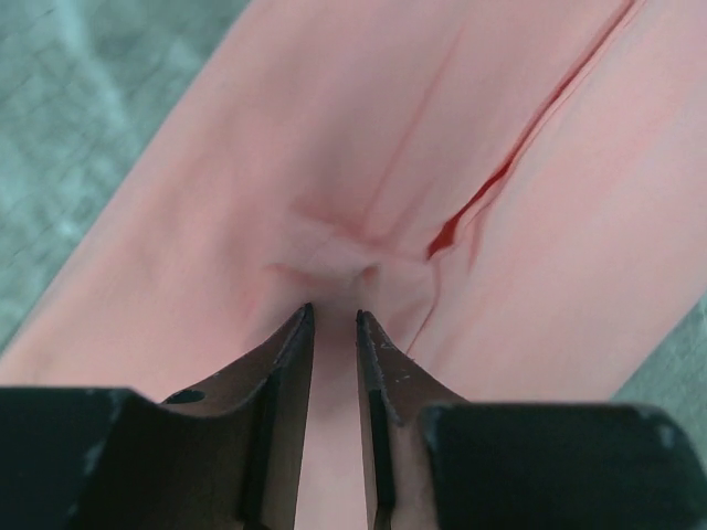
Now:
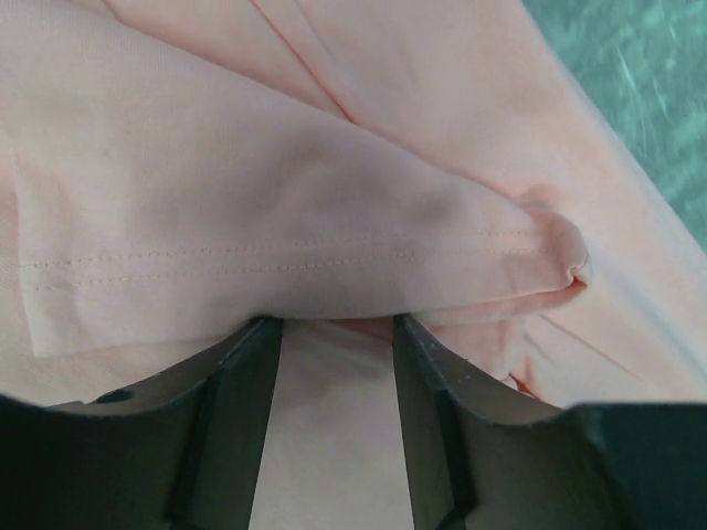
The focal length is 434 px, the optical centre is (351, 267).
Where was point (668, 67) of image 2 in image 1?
out of view
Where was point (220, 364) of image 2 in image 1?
on the gripper
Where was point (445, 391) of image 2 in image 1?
on the gripper
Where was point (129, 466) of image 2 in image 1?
on the gripper
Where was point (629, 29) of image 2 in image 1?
out of view
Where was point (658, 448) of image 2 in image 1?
on the gripper
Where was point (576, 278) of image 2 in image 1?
moved
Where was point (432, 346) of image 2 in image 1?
on the gripper
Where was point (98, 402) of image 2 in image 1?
on the gripper
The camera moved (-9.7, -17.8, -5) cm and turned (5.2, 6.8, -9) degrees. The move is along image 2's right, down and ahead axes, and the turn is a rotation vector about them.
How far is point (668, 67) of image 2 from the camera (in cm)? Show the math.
In image 1: out of view, so can't triangulate
Estimated depth ≈ 17.1 cm
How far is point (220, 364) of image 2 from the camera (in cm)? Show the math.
In image 1: it moves with the camera, so can't triangulate
Estimated depth ≈ 9.3 cm
